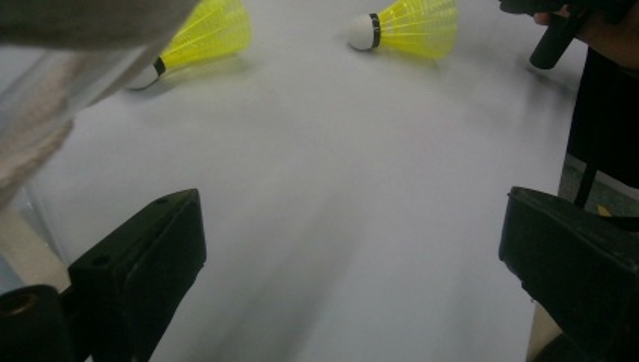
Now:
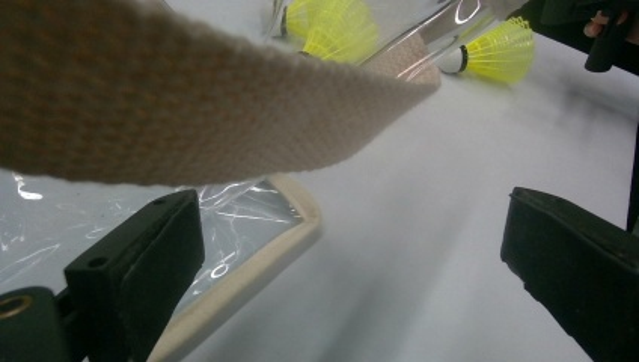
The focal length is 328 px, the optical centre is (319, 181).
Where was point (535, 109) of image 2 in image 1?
[464, 92]
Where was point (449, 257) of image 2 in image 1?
[308, 338]
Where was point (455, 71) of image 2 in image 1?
[369, 47]
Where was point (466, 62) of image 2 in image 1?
[379, 36]
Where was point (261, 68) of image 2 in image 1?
moved
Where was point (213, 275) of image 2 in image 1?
out of view
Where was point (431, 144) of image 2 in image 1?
[318, 155]
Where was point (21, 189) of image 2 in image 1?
out of view
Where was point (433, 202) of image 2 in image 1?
[301, 250]
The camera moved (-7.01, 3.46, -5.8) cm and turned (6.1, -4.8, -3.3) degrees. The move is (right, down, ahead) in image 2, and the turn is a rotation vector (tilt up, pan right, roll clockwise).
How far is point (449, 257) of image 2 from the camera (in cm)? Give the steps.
Match in image 1: (308, 338)
Lens distortion: small
Without the rotation = (308, 338) rotated by (-6.1, 4.8, 3.3) degrees = (325, 383)
Disparity in y = 383 - 257 = 126 px
Pixels from centre = 383 - 181 = 202 px
Depth = (focal length * move down - pixels from centre * move ahead) / disparity = (328 * 3.46 - 202 * (-5.8)) / 126 = (1134.88 - (-1171.6)) / 126 = 2306.48 / 126 = 18.3 cm
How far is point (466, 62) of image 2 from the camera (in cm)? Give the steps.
Match in image 1: (379, 36)
Lens distortion: small
Without the rotation = (379, 36) rotated by (-6.1, 4.8, 3.3) degrees = (412, 78)
Disparity in x = 412 - 466 = -54 px
Pixels from centre = 412 - 319 = 93 px
Depth = (focal length * move right - pixels from centre * move ahead) / disparity = (328 * (-7.01) - 93 * (-5.8)) / (-54) = (-2299.28 - (-539.4)) / (-54) = -1759.88 / (-54) = 32.6 cm
